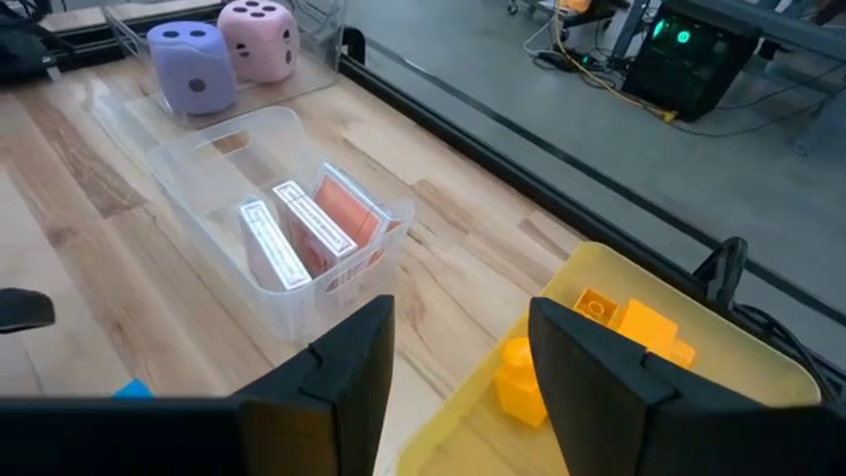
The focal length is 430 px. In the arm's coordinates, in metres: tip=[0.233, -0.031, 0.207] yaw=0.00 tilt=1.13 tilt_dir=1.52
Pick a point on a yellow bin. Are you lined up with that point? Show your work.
Yellow bin: pixel (471, 442)
Going straight down, the gripper lands: below the image
Gap right in the image ≈ 0.048 m
Gap up in the image ≈ 0.046 m
Image right, in the arm's axes = (cos(yaw), sin(yaw)) = (cos(0.00), sin(0.00)) = (1.000, 0.000)
Image up, in the arm's axes = (-sin(yaw), cos(yaw)) = (0.000, 1.000)
Move = gap right · image right + gap up · image up = 0.048 · (1.000, 0.000) + 0.046 · (0.000, 1.000) = (0.048, 0.046) m
Goal = tip + move = (0.233, -0.031) + (0.048, 0.046) = (0.281, 0.015) m
Distance to move = √(0.048² + 0.046²) = 0.066 m
Lined up (within 0.02 m)? 0.066 ≥ 0.02, so no
